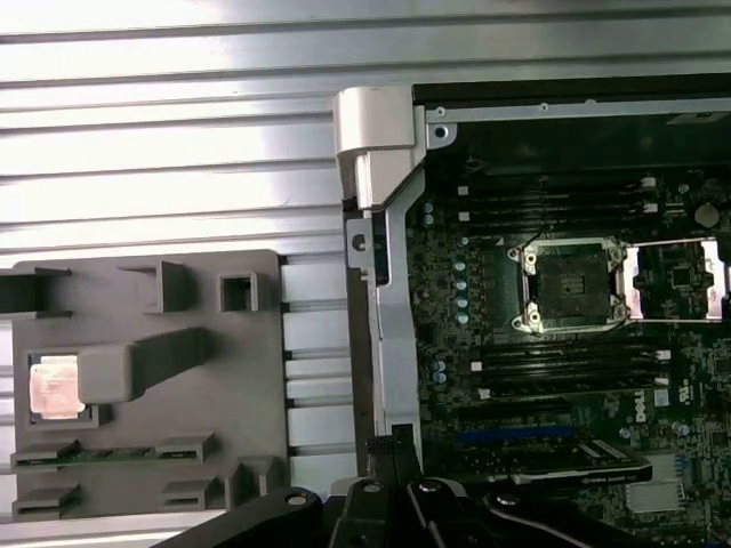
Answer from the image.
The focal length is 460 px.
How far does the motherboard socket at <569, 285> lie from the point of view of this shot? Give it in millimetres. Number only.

362

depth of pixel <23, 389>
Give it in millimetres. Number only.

365

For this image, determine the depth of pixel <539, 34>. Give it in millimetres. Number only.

389

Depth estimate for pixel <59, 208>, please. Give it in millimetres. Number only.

377

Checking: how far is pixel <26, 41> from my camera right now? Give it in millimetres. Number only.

381

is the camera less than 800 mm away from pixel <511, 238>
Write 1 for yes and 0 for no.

1

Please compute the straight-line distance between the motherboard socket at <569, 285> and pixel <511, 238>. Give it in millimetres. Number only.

60

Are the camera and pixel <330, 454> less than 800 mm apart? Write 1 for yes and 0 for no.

1

